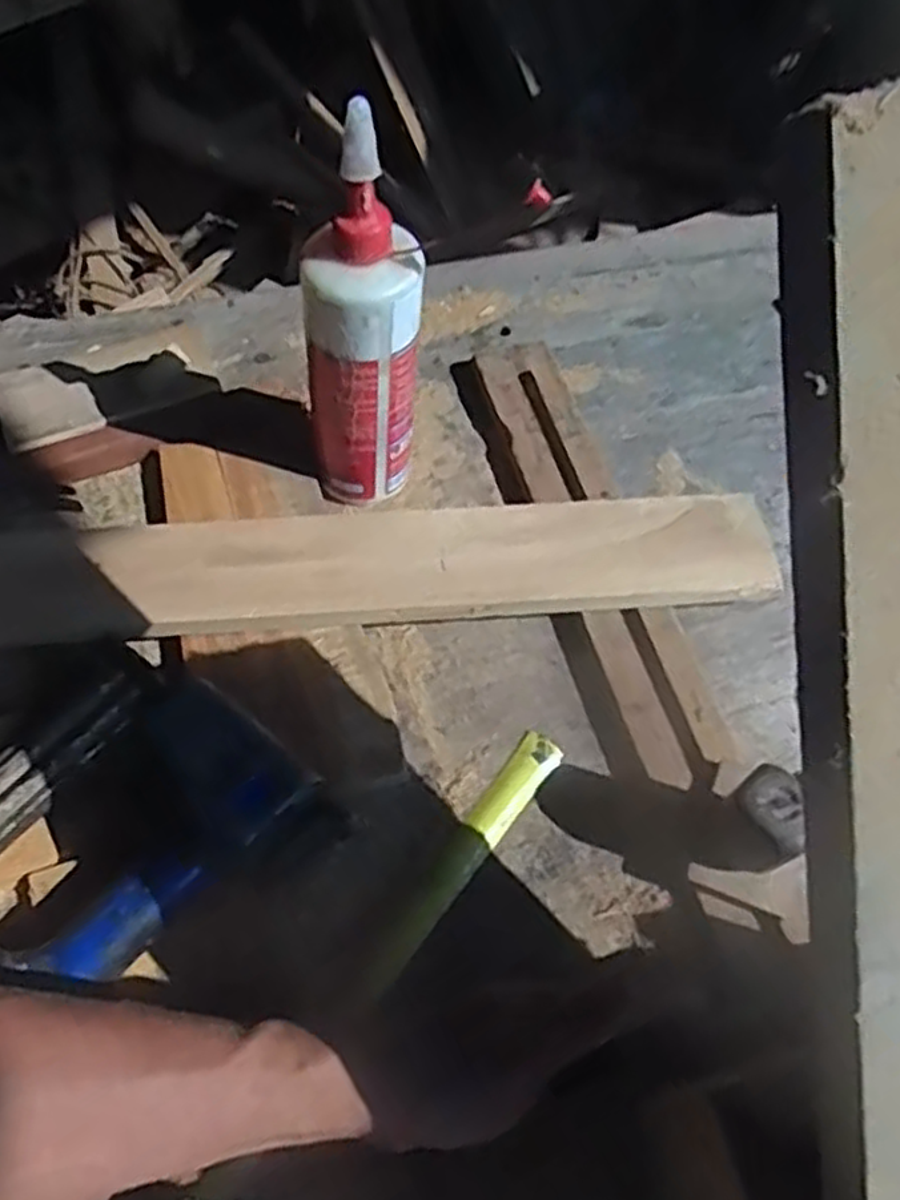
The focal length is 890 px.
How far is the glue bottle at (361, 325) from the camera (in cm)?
50.6
